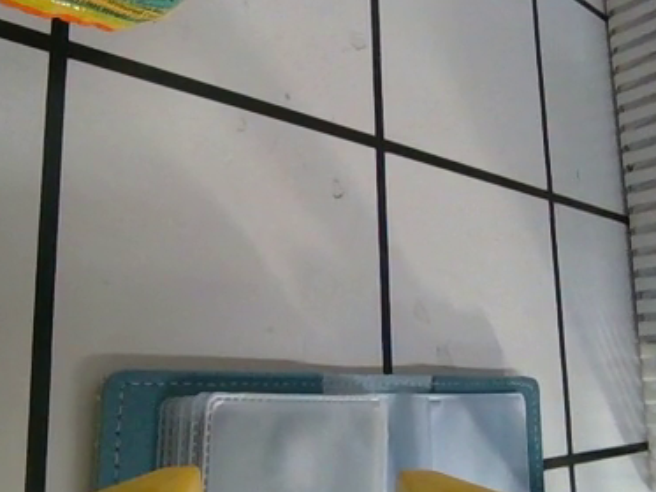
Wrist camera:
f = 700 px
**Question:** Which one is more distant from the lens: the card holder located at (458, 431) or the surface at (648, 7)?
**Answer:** The surface at (648, 7)

